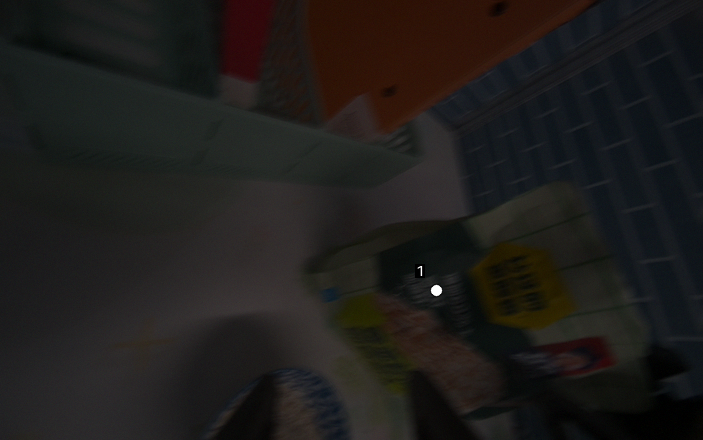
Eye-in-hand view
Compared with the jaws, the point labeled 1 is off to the right.
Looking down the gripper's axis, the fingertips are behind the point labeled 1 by 8.1 centimeters.
